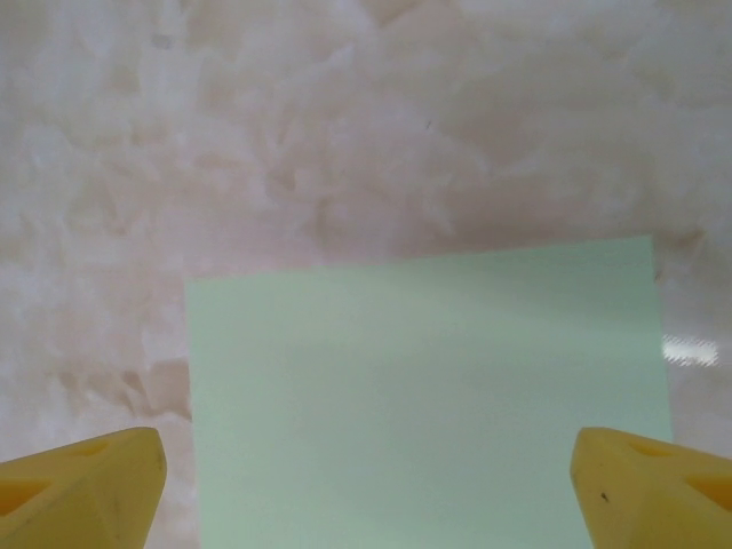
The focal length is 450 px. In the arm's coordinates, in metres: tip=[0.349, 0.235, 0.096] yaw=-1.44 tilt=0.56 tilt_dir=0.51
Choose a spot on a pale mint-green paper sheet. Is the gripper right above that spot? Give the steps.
Pale mint-green paper sheet: pixel (403, 405)
Going straight down, the gripper lands at: (416, 384)
Gap right in the image ≈ -0.005 m
Gap up in the image ≈ -0.008 m
Image right, in the arm's axes = (cos(yaw), sin(yaw)) = (cos(-1.44), sin(-1.44)) = (0.130, -0.991)
Image up, in the arm's axes = (-sin(yaw), cos(yaw)) = (0.991, 0.130)
Move = gap right * image right + gap up * image up = -0.005 * (0.130, -0.991) + (-0.008) * (0.991, 0.130) = (-0.009, 0.004) m
Target = tip + move = (0.349, 0.235) + (-0.009, 0.004) = (0.340, 0.239) m
Distance to move = sqrt((-0.009)^2 + 0.004^2) = 0.010 m
Lined up (within 0.02 m)? 0.010 < 0.02, so yes
